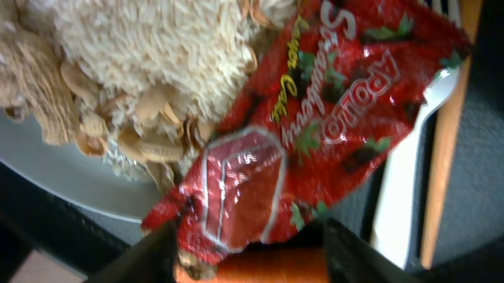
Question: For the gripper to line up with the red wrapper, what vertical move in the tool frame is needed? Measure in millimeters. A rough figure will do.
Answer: Up by 41 mm.

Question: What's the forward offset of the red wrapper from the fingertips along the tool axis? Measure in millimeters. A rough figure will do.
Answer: About 11 mm.

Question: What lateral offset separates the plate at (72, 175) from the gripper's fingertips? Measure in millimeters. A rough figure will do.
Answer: Left by 92 mm.

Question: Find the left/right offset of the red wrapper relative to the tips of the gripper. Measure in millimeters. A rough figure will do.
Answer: Right by 23 mm.

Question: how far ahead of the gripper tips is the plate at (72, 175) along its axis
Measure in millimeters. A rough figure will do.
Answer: About 39 mm.

